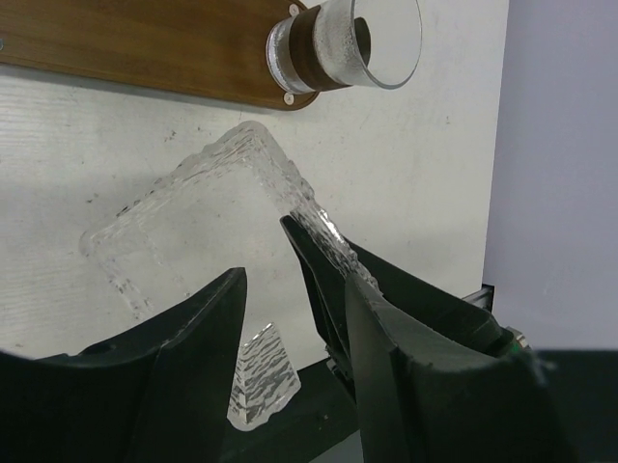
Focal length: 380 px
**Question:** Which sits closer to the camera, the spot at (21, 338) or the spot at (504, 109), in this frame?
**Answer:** the spot at (21, 338)

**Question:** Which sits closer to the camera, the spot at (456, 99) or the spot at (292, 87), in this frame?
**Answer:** the spot at (292, 87)

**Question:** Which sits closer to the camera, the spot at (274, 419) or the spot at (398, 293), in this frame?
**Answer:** the spot at (398, 293)

